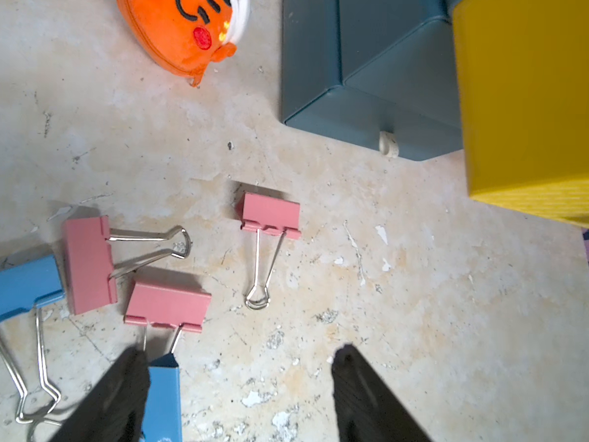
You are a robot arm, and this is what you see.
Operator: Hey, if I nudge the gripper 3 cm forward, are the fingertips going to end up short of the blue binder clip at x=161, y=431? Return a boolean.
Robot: true
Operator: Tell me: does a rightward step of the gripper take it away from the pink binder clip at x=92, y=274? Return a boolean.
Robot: true
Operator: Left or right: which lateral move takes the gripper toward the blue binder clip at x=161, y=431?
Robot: left
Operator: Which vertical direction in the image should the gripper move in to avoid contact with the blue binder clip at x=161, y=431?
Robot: up
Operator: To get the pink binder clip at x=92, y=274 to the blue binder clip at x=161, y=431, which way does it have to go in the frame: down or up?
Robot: down
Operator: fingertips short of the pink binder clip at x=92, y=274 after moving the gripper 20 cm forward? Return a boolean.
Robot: false
